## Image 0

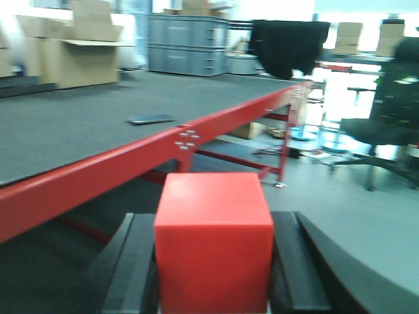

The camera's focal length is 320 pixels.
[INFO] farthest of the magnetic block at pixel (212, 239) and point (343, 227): Point (343, 227).
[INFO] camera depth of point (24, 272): 243 cm.
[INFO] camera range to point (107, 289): 8 cm.
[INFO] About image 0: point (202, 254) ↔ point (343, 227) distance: 333 cm.
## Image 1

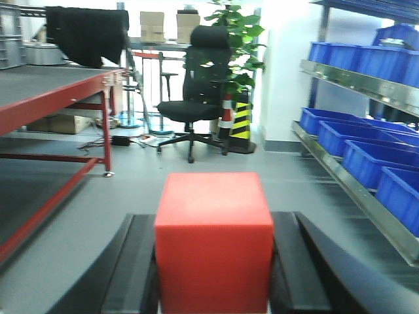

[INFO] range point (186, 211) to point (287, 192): 244 cm.
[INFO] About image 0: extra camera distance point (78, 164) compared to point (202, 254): 71 cm.
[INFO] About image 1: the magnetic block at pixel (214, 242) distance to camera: 10 cm.
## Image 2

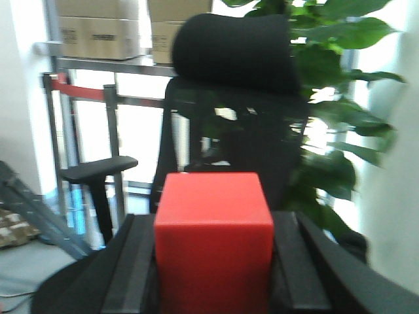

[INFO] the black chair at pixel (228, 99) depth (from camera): 96 cm.
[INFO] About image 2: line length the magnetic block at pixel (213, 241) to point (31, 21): 184 cm.
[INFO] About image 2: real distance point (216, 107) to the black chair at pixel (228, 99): 5 cm.
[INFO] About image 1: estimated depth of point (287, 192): 243 cm.
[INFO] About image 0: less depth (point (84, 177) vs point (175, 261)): Point (175, 261).
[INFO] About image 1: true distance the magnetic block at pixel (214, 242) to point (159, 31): 373 cm.
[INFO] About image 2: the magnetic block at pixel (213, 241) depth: 8 cm.
